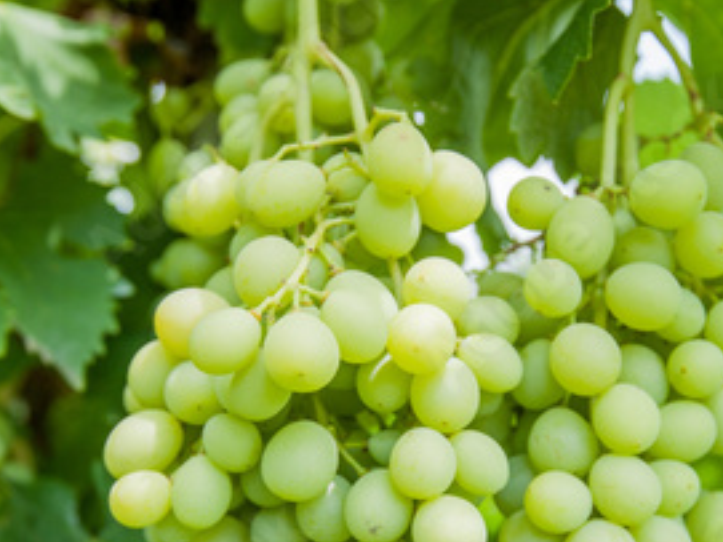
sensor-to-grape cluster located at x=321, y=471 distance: 37.7cm
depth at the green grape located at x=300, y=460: 37.6cm
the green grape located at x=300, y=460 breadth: 1.7cm
